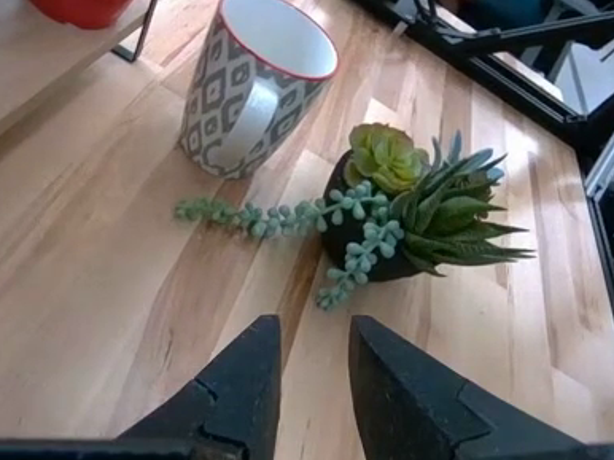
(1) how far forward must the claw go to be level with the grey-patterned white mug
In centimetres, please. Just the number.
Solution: 21.7
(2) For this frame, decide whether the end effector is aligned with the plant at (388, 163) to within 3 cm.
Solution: nope
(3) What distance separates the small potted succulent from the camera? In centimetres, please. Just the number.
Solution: 32.1
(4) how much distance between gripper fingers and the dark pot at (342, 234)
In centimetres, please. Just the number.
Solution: 23.7
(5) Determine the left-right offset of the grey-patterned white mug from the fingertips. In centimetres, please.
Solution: 2.6 left
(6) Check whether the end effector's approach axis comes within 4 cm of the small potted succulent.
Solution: nope
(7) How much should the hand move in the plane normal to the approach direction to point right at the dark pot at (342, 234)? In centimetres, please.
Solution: 3.5 right; 5.2 down
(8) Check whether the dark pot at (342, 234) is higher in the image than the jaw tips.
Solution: yep
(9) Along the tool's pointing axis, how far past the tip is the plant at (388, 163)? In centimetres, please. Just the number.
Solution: 24.6
